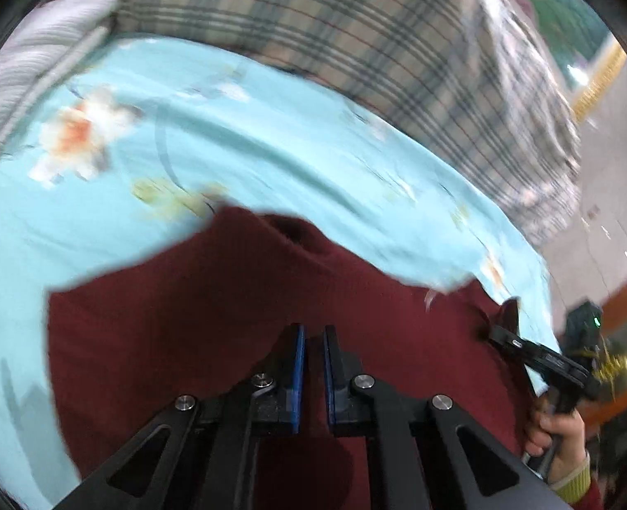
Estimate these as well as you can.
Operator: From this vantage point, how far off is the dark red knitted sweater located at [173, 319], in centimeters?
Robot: roughly 11 cm
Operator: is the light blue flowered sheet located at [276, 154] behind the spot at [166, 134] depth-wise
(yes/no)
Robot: yes
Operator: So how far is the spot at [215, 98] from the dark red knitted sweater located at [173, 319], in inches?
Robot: roughly 8 in
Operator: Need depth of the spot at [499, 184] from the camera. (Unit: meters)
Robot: roughly 0.46 m
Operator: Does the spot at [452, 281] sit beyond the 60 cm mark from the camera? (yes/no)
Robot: no
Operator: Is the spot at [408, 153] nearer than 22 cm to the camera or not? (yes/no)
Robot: no
